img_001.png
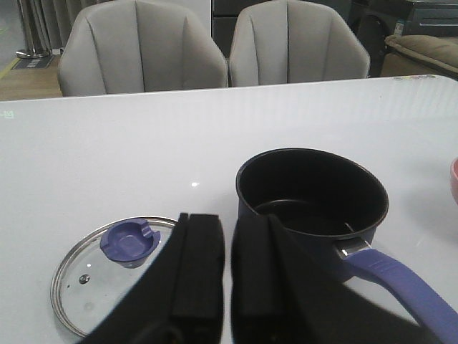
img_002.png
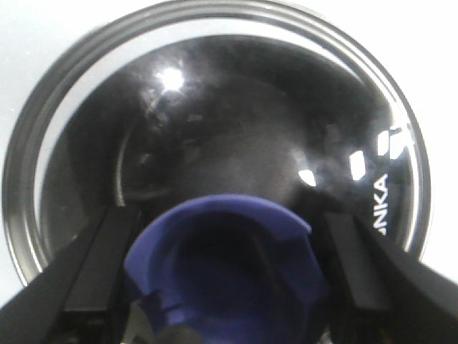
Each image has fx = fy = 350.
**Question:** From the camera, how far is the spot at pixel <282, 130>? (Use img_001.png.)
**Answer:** About 72.8 cm.

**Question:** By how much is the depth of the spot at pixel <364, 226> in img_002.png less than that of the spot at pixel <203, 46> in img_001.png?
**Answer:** 98.4 cm.

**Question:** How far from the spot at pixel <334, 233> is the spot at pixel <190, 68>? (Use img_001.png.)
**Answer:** About 79.7 cm.

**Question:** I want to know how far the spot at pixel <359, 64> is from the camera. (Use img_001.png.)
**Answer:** About 116.8 cm.

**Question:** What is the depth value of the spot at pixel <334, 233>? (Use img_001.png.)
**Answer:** About 45.8 cm.

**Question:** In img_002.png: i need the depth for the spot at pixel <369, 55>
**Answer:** About 21.8 cm.

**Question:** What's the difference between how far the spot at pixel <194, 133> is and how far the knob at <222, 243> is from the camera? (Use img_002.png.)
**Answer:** About 12.1 cm.

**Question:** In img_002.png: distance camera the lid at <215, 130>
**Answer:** About 21.9 cm.

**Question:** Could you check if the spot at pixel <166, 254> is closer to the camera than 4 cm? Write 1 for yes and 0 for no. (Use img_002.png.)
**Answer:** 0

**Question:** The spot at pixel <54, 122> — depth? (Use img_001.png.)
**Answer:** About 72.0 cm.

